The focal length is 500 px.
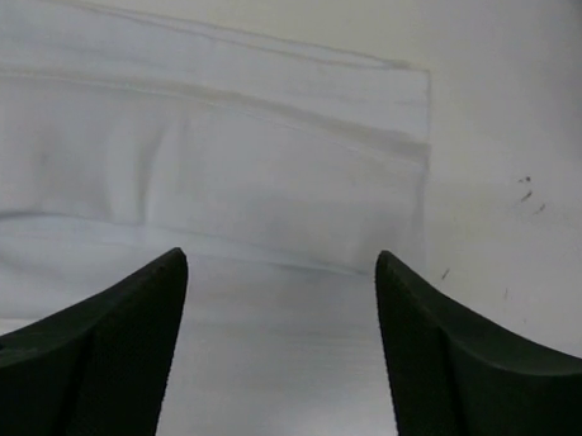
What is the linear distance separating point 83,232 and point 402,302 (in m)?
0.191

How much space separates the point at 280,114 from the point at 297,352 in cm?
13.3

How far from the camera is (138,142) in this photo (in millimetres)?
256

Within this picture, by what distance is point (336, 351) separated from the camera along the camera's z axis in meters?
0.286

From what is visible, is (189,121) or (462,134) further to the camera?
(462,134)

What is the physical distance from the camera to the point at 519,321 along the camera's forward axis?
1.059 feet

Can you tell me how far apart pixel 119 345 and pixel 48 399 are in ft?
0.084

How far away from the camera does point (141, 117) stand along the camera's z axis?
0.257 meters

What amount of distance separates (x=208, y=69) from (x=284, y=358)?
164 millimetres

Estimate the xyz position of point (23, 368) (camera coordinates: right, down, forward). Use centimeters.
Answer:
(-3.5, 1.9, 6.5)

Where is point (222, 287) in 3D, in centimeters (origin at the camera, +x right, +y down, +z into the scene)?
(-3.7, 3.7, 26.8)

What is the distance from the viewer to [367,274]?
293mm

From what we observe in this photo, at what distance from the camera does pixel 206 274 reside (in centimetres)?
26.6

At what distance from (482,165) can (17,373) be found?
0.305m

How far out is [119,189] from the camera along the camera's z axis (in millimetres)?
253

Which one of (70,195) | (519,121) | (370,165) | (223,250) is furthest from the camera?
(519,121)

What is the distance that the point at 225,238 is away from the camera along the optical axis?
26.9cm

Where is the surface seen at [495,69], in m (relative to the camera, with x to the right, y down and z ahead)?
(0.136, -0.099, 0.324)

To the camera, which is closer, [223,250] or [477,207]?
[223,250]

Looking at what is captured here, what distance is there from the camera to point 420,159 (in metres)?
0.305

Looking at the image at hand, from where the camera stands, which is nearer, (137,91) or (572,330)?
(137,91)

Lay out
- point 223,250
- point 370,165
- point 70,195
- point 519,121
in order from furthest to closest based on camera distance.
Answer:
point 519,121
point 370,165
point 223,250
point 70,195

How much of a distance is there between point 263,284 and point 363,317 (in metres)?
0.063
